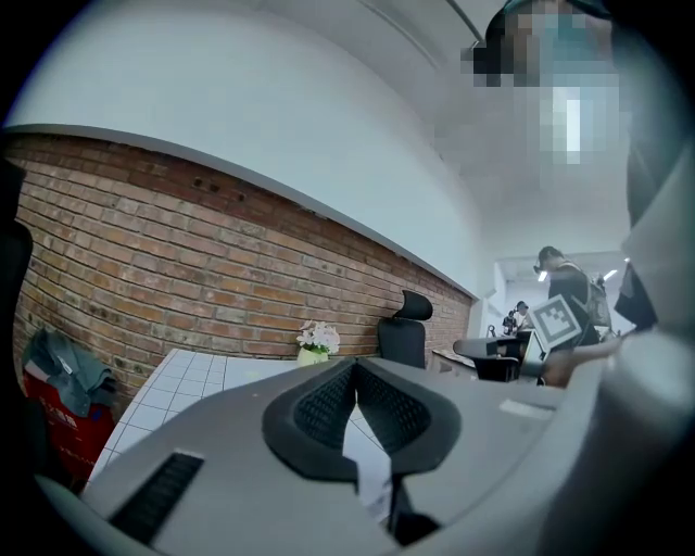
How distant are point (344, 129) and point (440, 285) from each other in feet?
5.031

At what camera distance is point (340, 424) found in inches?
3.30

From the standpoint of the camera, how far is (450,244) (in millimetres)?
1401

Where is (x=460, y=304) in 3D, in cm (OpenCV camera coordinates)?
(150.2, 37.2, 194.8)

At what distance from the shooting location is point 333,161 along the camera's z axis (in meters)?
0.671

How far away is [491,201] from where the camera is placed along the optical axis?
2147 mm

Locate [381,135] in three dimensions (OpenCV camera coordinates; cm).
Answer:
(21.7, -95.4, 88.9)

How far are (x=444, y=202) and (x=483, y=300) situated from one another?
1776 mm

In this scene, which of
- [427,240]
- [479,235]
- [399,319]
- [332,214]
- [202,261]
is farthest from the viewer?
[479,235]

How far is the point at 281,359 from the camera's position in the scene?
0.659m

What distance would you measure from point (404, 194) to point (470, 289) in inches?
63.04

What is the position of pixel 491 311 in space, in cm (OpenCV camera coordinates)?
(351.9, 84.7, 328.2)

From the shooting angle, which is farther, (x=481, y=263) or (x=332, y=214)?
(x=481, y=263)

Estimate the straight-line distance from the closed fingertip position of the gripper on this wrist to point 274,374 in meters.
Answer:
0.563

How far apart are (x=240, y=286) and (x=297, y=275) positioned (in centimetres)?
24.3

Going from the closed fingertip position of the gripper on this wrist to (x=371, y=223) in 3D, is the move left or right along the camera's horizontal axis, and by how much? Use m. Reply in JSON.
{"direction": "right", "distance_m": 0.106}

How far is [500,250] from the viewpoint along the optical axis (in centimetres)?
214.8

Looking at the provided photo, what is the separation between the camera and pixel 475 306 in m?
2.194

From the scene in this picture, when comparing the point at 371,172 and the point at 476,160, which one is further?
the point at 476,160

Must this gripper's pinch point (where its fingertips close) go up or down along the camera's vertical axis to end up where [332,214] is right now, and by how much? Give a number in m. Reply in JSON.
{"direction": "up", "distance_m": 0.343}

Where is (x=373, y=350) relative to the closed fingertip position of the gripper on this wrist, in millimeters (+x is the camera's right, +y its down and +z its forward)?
(141, 408, 867)

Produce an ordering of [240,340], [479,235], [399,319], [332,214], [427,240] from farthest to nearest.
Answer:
[479,235]
[427,240]
[399,319]
[332,214]
[240,340]

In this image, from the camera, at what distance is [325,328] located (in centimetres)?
66.4

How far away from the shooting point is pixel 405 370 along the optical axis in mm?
87

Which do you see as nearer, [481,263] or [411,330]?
[411,330]

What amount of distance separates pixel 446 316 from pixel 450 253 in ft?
2.365

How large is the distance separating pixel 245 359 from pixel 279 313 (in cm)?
23.6
